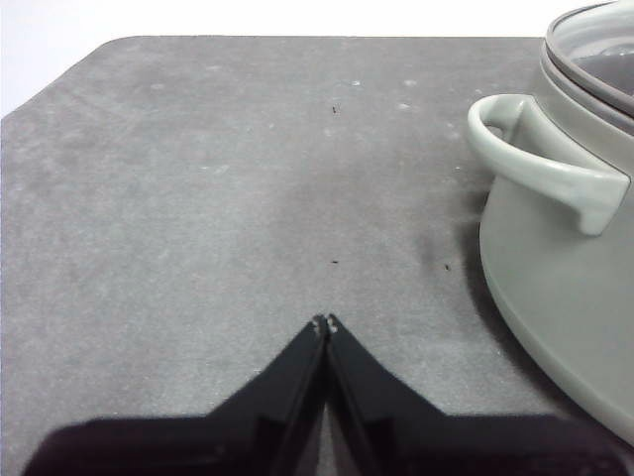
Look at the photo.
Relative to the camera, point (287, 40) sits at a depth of 27 inches.
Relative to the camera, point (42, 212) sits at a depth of 13 inches.
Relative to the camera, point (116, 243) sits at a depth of 12 inches.
